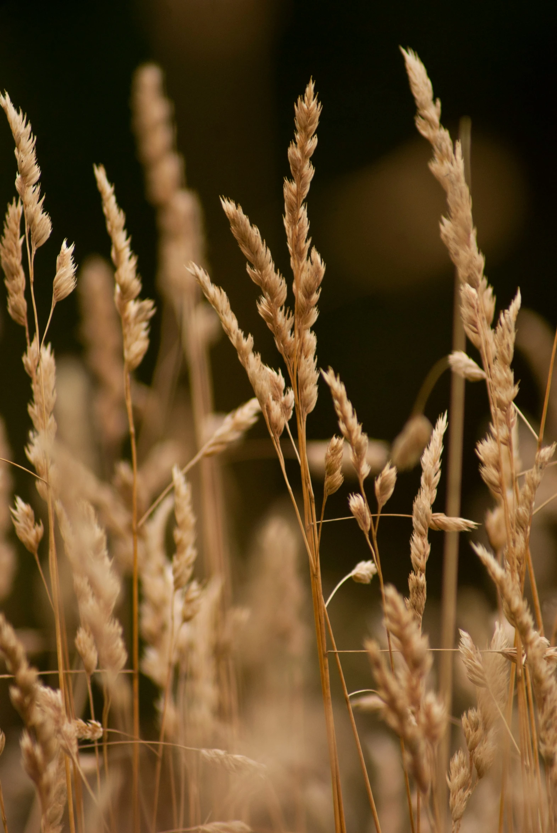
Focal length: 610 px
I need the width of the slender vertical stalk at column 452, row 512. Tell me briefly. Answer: Something like 0.3 centimeters.
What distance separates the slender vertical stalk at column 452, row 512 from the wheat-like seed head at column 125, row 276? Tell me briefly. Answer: Around 13.2 centimeters, point to point.
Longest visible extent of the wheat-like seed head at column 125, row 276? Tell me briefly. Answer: Estimated 5.4 centimeters.
